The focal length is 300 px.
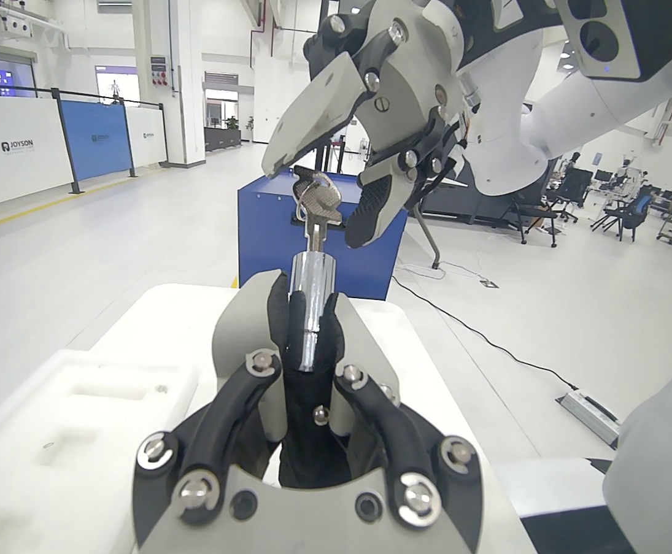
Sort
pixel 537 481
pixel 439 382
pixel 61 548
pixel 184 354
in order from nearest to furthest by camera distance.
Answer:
pixel 61 548, pixel 184 354, pixel 439 382, pixel 537 481

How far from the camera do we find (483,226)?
4.390 m

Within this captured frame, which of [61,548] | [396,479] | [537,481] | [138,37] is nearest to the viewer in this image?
[396,479]

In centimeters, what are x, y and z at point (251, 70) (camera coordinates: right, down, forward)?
(-177.4, -434.6, 620.9)

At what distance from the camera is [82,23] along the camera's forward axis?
4.432 m

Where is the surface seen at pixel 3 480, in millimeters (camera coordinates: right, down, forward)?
(-321, 195, 214)

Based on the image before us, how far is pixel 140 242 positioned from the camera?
2317 mm

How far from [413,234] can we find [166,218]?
9.075 ft

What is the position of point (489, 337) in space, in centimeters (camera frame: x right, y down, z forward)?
(92.9, 36.5, 182.7)

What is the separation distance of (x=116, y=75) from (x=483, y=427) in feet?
23.166

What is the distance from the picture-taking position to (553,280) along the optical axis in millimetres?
2867

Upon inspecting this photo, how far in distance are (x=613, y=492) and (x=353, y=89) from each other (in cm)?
49.1

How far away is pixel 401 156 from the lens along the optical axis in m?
0.176

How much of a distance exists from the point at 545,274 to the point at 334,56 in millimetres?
3537

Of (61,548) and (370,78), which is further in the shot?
(61,548)

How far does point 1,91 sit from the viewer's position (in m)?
2.620

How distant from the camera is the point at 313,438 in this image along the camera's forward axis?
106 mm

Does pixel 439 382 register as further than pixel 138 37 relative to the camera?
No

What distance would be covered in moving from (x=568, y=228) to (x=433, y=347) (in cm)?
490.6

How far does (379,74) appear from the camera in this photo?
14.2 centimetres

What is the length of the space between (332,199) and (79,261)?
251.5 centimetres

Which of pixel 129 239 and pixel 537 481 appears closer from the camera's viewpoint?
pixel 537 481

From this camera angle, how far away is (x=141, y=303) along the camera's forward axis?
568mm
